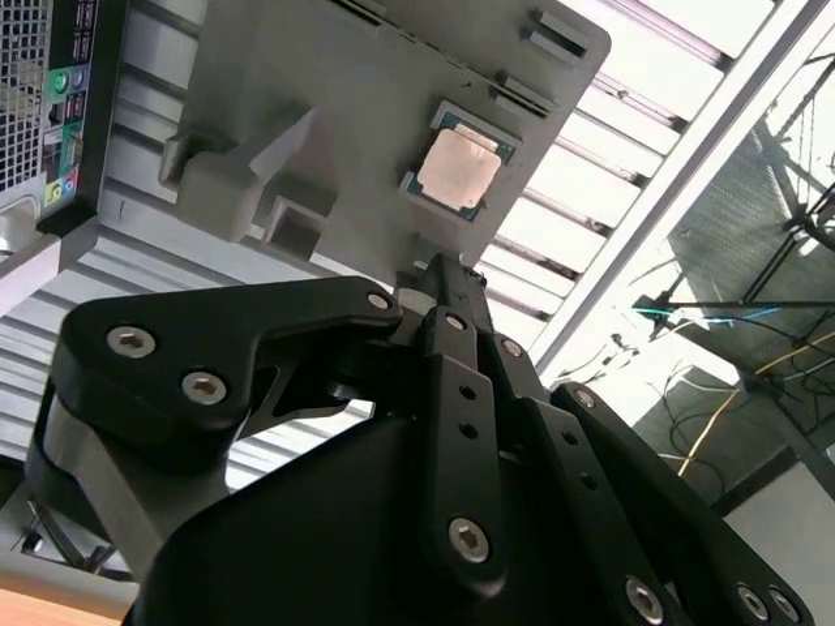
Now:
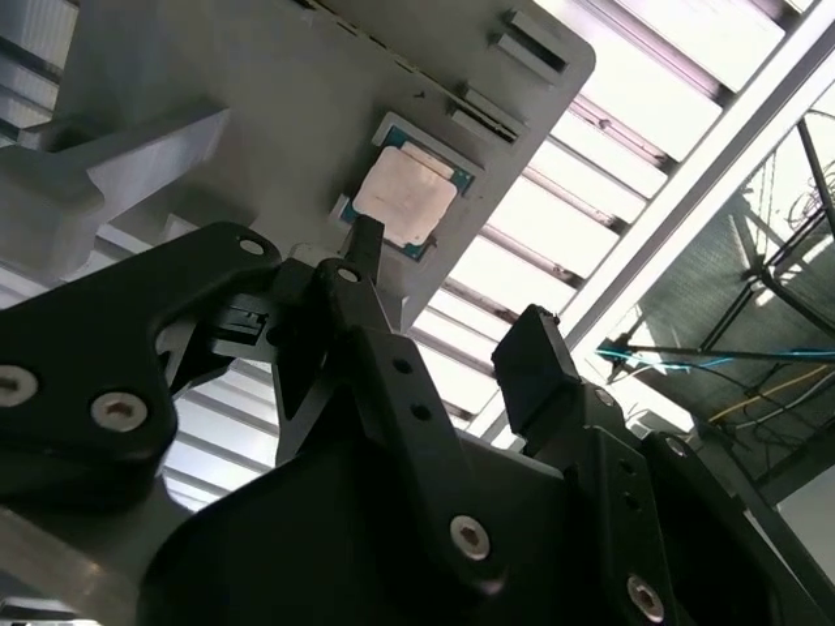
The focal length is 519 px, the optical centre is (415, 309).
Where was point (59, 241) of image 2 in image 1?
[238, 214]
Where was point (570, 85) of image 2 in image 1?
[590, 67]
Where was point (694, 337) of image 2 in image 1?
[736, 290]
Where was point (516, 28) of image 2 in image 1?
[543, 25]
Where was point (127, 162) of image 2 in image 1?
[265, 157]
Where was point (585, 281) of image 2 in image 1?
[613, 231]
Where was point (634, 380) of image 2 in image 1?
[676, 336]
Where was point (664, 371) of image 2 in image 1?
[707, 325]
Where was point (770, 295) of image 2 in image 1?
[814, 244]
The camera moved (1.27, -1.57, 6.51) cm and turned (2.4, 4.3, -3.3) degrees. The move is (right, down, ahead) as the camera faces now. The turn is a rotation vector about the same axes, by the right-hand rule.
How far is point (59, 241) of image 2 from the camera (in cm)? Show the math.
In image 1: (238, 214)
Lens distortion: small
Without the rotation = (238, 214) rotated by (-2.4, -4.3, 3.3) degrees = (200, 223)
Disparity in x = 200 - 59 = 141 px
Pixels from centre = 200 - 415 = -215 px
Depth = (focal length * move right - pixels from centre * move ahead) / disparity = (519 * 1.27 - (-215) * 6.51) / 141 = (659.13 - (-1399.65)) / 141 = 2058.78 / 141 = 14.6 cm
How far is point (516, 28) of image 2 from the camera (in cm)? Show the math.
In image 1: (543, 25)
Lens distortion: small
Without the rotation = (543, 25) rotated by (-2.4, -4.3, 3.3) degrees = (515, 63)
Disparity in y = 63 - 28 = 35 px
Pixels from centre = 63 - 309 = -246 px
Depth = (focal length * move down - pixels from centre * move ahead) / disparity = (519 * (-1.57) - (-246) * 6.51) / 35 = (-814.83 - (-1601.46)) / 35 = 786.63 / 35 = 22.5 cm
